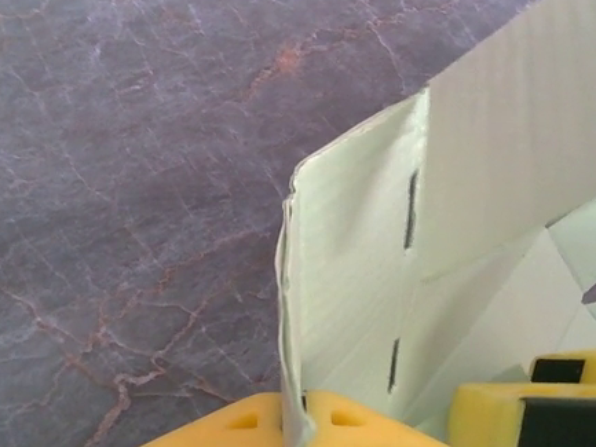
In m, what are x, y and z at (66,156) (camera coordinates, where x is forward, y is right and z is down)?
(0.175, -0.076, -0.022)

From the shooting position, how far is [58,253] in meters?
0.16

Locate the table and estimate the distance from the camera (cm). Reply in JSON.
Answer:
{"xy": [61, 139], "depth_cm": 17.6}

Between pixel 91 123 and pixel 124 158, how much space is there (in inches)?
0.67

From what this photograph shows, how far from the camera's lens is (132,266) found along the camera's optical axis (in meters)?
0.17

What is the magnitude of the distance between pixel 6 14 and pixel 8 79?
28mm

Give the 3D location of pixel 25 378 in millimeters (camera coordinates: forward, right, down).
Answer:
(143, -73, 42)

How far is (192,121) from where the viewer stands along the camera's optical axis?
0.20m

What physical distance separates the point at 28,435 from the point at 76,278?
0.04 m

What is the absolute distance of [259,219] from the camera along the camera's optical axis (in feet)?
0.65

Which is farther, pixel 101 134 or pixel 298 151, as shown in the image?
pixel 298 151

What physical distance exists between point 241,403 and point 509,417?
67 millimetres

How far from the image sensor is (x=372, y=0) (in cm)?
28.4

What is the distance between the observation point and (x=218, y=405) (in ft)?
0.53

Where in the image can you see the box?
(514, 124)

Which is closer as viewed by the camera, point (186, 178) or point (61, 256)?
point (61, 256)

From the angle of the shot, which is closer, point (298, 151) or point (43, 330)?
point (43, 330)

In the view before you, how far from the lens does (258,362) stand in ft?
0.57

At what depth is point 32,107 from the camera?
17.7 cm
